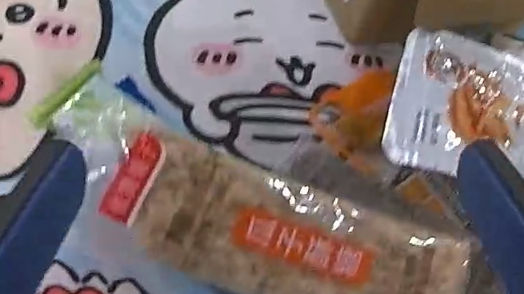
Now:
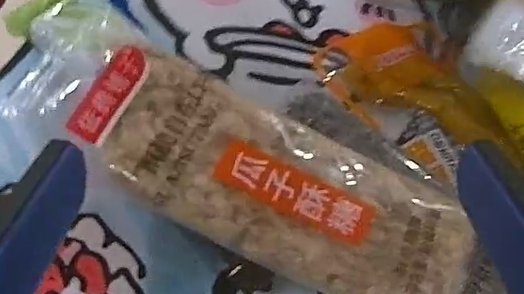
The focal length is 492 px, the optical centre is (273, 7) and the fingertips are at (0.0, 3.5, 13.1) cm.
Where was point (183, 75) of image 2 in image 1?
[195, 155]
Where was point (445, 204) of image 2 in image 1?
[438, 238]
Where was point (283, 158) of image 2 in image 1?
[290, 217]
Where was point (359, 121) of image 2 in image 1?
[355, 170]
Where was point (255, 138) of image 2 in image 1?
[263, 202]
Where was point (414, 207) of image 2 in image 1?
[410, 246]
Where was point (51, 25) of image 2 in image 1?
[71, 117]
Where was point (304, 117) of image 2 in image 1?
[305, 173]
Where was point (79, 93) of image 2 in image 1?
[106, 179]
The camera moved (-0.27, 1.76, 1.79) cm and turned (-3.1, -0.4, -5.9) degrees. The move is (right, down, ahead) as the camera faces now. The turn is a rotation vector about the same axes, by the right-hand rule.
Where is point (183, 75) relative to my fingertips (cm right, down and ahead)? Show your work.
Match in image 1: (195, 155)
Lens distortion: too large to triangulate
Estimated depth: about 14.1 cm
Right of the camera = (x - centre x) * depth / focal length = (183 - 273) * 14.1 / 492 = -2.6 cm
Down from the camera = (y - centre y) * depth / focal length = (75 - 7) * 14.1 / 492 = 1.9 cm
From the fingertips = (right, down, depth) - fingertips = (-2.6, 1.9, 14.1) - (0.0, 3.5, 13.1) = (-2.6, -1.6, 1.0) cm
If I closed now, would that point be between the fingertips? maybe
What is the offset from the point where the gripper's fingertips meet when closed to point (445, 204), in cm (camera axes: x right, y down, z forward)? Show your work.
Match in image 1: (438, 238)
Lens distortion: noticeable, but triangulation still works here
Without the rotation = (438, 238) rotated by (3.1, 0.4, 5.9) degrees = (415, 222)
Shift in x = 415 - 445 = -30 px
Pixels from centre = 415 - 273 = 142 px
Depth = (focal length * move right - pixels from centre * move ahead) / shift = (492 * (-0.27) - 142 * 1.79) / (-30) = (-132.84 - 254.18) / (-30) = -387.02 / (-30) = 12.9 cm
Right of the camera: about 5.0 cm
Down from the camera: about 5.7 cm
From the fingertips = (right, down, depth) - fingertips = (5.0, 5.7, 12.9) - (0.0, 3.5, 13.1) = (5.0, 2.2, -0.2) cm
If I closed now, would that point be between the fingertips? no
